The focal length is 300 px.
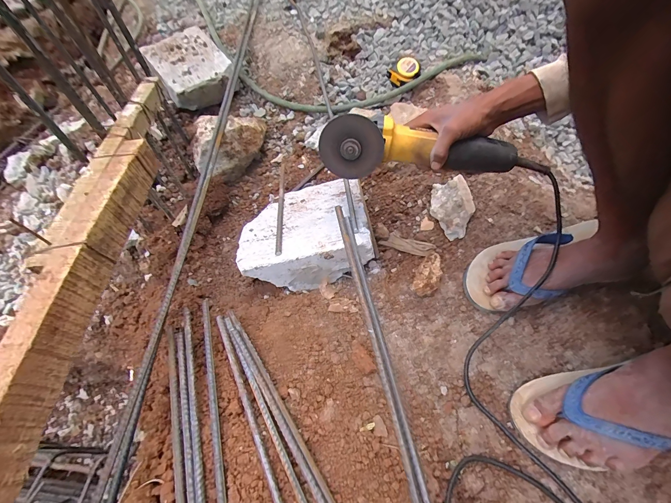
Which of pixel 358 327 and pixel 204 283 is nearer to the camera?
pixel 358 327

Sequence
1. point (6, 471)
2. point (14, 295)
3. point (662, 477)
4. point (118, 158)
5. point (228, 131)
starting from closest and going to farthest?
point (6, 471)
point (662, 477)
point (118, 158)
point (228, 131)
point (14, 295)

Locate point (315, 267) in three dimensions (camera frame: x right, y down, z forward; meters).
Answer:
(-0.035, 0.029, 0.531)

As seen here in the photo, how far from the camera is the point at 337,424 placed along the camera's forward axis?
41.7cm

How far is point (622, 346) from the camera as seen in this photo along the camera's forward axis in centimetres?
43.9

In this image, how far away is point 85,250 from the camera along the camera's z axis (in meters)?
0.399

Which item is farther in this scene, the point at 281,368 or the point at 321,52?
the point at 321,52

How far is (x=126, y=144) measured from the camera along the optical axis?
20.16 inches

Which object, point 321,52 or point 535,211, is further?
point 321,52

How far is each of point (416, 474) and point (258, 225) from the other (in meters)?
0.458

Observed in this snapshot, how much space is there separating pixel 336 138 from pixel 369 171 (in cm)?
7.0

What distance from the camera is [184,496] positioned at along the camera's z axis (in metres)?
0.362

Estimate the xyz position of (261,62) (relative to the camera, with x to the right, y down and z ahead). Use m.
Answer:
(-0.223, -0.570, 0.913)

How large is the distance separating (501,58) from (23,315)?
1.236 m

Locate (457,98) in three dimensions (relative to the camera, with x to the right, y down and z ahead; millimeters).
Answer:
(324, -406, 807)

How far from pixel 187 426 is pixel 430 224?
1.761 feet

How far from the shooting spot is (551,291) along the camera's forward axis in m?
0.463

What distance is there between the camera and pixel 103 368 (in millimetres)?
846

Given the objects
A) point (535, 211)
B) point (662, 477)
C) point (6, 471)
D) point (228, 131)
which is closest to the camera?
point (6, 471)

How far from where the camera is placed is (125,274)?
83.3 centimetres

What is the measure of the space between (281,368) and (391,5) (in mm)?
1121

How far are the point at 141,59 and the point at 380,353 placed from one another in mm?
770

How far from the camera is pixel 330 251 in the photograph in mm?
510
